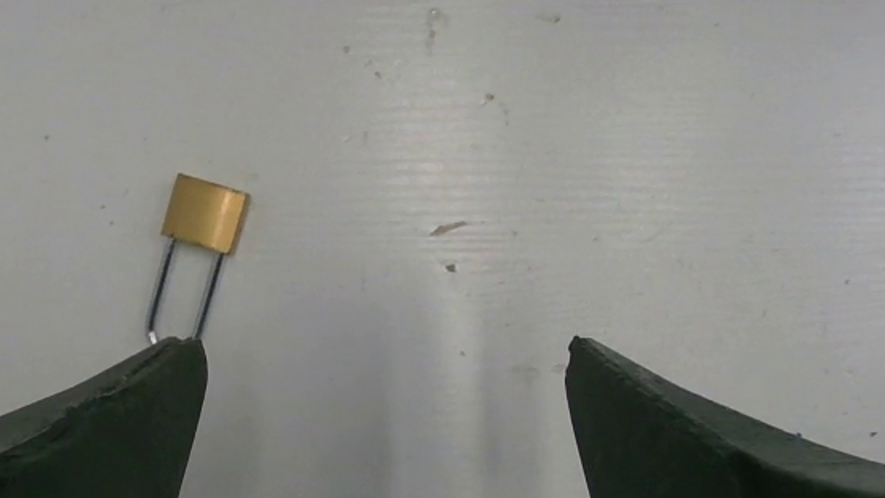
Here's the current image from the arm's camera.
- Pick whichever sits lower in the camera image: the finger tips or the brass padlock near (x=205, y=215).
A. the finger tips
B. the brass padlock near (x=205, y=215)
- A
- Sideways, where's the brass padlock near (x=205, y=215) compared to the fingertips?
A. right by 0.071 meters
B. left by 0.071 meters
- B
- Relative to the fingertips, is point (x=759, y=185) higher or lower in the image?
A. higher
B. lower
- A
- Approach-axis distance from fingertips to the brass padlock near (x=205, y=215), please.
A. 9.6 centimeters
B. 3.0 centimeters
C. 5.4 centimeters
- A
